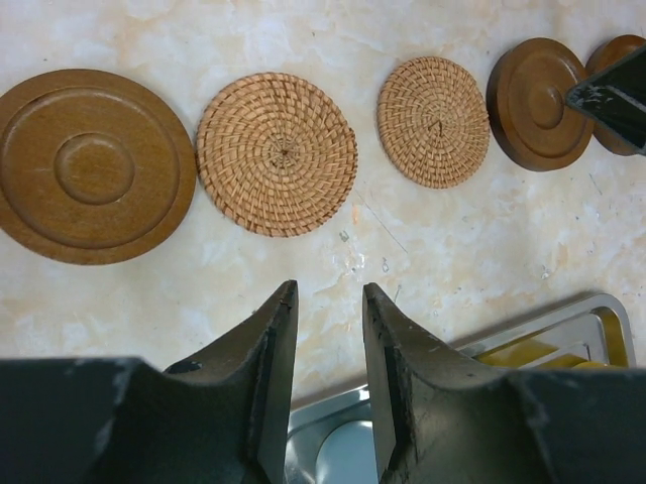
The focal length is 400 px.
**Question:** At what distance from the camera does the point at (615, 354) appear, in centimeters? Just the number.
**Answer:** 36.1

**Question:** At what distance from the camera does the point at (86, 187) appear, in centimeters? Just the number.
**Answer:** 22.1

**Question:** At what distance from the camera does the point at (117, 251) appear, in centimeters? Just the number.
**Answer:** 22.2

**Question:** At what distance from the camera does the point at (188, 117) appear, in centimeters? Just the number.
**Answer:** 24.4

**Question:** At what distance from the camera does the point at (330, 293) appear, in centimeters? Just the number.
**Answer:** 27.3

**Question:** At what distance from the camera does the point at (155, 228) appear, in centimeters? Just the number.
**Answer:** 22.9

